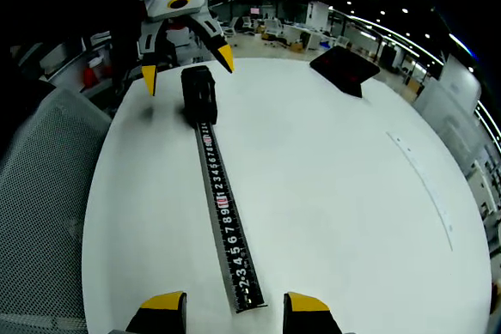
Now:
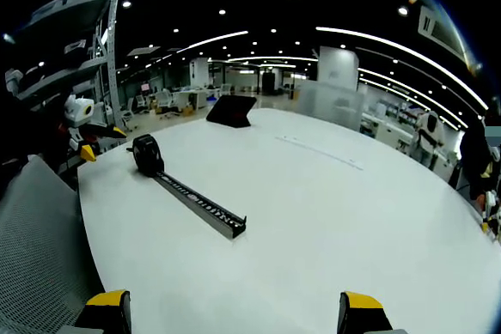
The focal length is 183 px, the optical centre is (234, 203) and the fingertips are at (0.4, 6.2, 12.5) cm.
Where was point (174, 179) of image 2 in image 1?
[216, 143]
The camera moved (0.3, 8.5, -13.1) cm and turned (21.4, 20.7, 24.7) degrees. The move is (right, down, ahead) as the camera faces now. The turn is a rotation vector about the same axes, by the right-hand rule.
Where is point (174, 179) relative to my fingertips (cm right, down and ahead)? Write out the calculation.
Same point in image 1: (216, 143)
Lens distortion: small
With the camera's turn undone = (216, 143) rotated by (-21.4, -20.7, -24.7) degrees = (136, 238)
Parallax in y = 238 - 179 = 59 px
Pixels from centre = 238 - 203 = 35 px
Depth = (focal length * move down - pixels from centre * move ahead) / parallax = (183 * 8.5 - 35 * (-13.1)) / 59 = (1555.5 - (-458.5)) / 59 = 2014 / 59 = 34.1 cm
Right of the camera: about -11.7 cm
Down from the camera: about -4.7 cm
From the fingertips = (right, down, depth) - fingertips = (-11.7, -4.7, 34.1) - (0.4, 6.2, 12.5) = (-12.1, -10.9, 21.6) cm
Between the fingers? no
